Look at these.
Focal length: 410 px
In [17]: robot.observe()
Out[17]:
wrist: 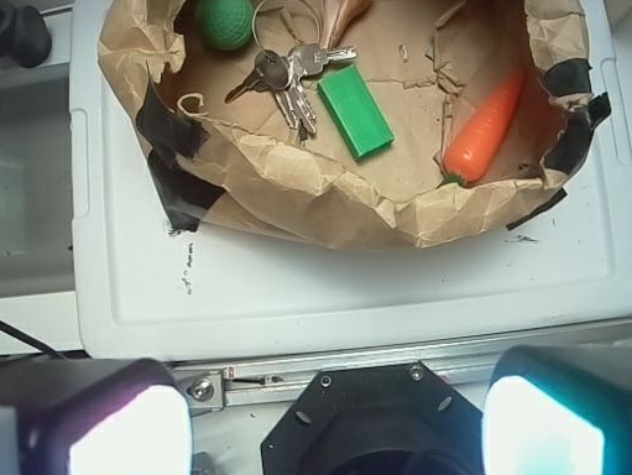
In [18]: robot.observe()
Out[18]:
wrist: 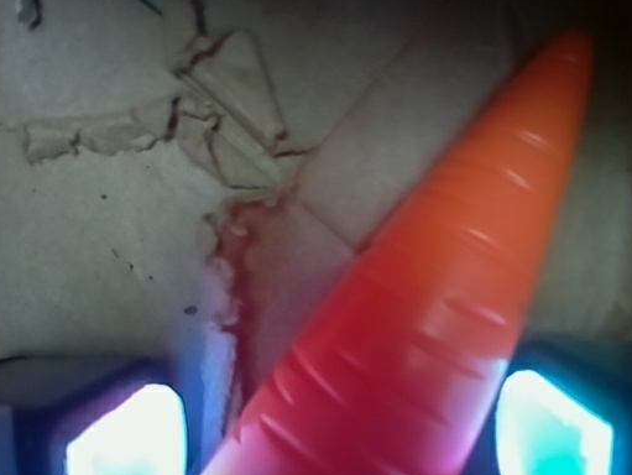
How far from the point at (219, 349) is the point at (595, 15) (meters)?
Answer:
0.090
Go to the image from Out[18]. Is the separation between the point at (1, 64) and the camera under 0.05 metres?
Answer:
No
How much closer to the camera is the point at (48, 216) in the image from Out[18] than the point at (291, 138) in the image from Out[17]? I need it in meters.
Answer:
0.229
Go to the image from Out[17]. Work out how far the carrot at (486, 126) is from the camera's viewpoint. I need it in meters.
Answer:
0.272
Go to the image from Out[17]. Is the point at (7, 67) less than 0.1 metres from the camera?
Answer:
No
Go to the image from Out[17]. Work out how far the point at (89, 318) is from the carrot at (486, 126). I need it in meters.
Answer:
0.316
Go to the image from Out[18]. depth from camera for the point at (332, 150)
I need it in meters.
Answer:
0.069
